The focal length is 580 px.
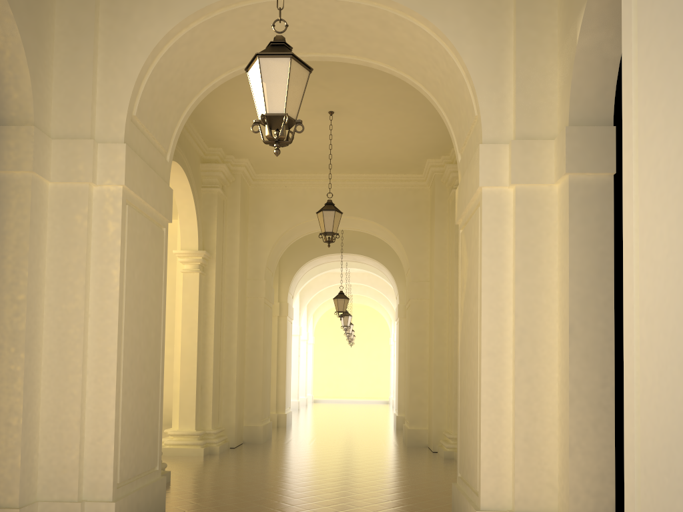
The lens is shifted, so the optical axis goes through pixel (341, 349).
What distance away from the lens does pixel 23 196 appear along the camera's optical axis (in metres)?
5.51

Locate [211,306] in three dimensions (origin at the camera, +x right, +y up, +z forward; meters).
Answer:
(-2.80, 0.93, 12.62)

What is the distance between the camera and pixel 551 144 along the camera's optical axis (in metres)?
5.62

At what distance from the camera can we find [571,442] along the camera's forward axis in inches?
206

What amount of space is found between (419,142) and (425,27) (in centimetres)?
631

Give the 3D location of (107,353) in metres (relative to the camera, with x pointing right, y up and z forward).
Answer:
(-2.33, -0.04, 5.82)

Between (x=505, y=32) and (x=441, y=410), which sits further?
(x=441, y=410)

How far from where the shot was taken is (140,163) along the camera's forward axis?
6.26 m

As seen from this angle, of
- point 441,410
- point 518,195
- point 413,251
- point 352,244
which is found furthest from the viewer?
point 352,244

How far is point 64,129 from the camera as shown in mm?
5838

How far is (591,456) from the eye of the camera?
17.1 ft

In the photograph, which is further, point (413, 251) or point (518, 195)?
point (413, 251)

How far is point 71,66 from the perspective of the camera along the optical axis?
5.86 metres

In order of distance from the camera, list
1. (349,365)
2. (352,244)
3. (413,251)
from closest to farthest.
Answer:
1. (413,251)
2. (352,244)
3. (349,365)

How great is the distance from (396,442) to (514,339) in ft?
31.6

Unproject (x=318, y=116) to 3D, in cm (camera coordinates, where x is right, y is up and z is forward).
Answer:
(-44, 442, 1107)

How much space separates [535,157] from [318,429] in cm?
1359

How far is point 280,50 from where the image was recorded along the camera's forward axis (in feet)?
13.6

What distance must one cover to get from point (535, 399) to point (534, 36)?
139 inches

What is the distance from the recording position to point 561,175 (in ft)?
17.7

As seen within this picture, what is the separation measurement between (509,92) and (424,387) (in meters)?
9.04

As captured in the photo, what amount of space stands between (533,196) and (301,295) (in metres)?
22.7

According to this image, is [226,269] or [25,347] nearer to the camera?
[25,347]
